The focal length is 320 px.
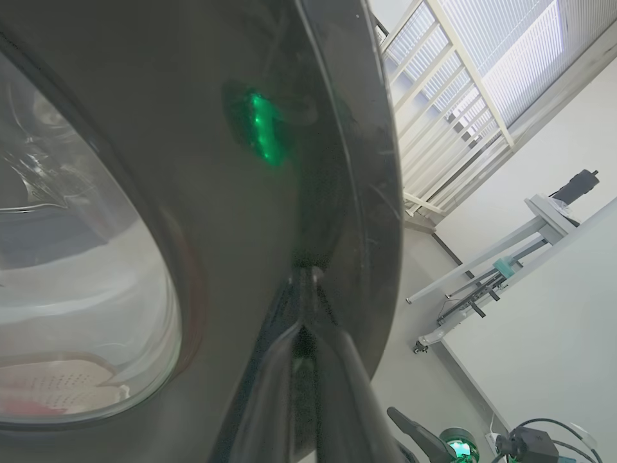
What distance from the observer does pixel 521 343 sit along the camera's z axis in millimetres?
1266

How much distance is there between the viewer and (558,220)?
1407 millimetres

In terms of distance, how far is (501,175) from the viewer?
2964 mm

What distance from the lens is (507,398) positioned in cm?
125.0

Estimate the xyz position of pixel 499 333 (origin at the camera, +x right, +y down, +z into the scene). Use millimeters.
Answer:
(825, 441, 1325)

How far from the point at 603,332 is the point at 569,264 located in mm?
271

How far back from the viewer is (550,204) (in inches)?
57.42

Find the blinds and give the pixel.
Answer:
[501,38]

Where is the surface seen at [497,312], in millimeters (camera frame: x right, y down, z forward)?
(827, 357, 1349)

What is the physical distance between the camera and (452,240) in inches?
122.01

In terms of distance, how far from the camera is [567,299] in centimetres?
120.3

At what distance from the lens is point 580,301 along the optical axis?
3.857 feet
